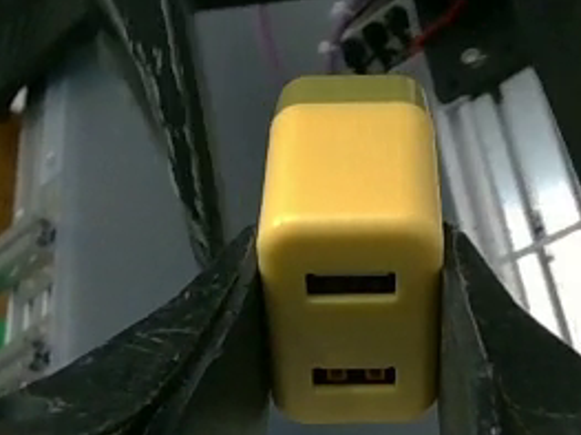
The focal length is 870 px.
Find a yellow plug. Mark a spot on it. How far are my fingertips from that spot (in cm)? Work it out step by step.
Where the fingertips would meet: at (358, 244), depth ≈ 14.9 cm
Yellow plug: at (350, 224), depth ≈ 12.2 cm
Forward = object depth - fingertip depth = 12.2 - 14.9 = -2.7 cm
Right of the fingertips ≈ 0.0 cm
Down from the fingertips ≈ -0.6 cm
Total distance = √(forward² + right² + down²) = √((-2.7)² + 0.0² + (-0.6)²) = 2.8 cm
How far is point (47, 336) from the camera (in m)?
0.753
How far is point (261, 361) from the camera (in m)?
0.088
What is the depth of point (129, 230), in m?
0.729
